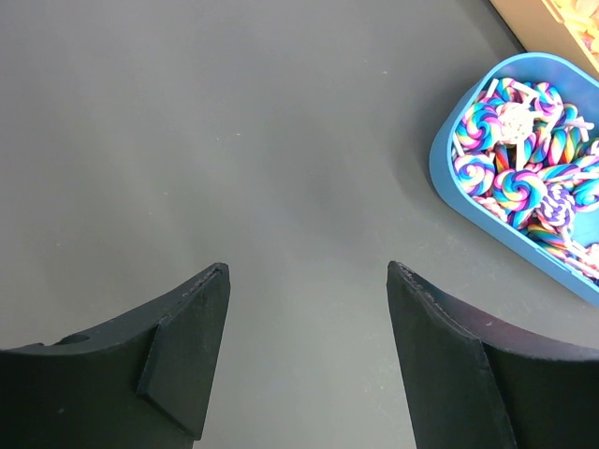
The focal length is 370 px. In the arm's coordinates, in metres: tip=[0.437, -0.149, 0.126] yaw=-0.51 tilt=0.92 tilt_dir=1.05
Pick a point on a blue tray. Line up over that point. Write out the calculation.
Blue tray: pixel (578, 89)
Going straight down, the gripper lands at: (308, 260)
Gap right in the image ≈ 0.167 m
Gap up in the image ≈ 0.104 m
Image right, in the arm's axes = (cos(yaw), sin(yaw)) = (cos(-0.51), sin(-0.51)) = (0.873, -0.488)
Image up, in the arm's axes = (-sin(yaw), cos(yaw)) = (0.488, 0.873)
Move = gap right × image right + gap up × image up = 0.167 × (0.873, -0.488) + 0.104 × (0.488, 0.873) = (0.197, 0.009) m
Goal = tip + move = (0.437, -0.149) + (0.197, 0.009) = (0.634, -0.140) m
Distance to move = √(0.197² + 0.009²) = 0.197 m
Lined up already (within 0.02 m)? 0.197 ≥ 0.02, so no
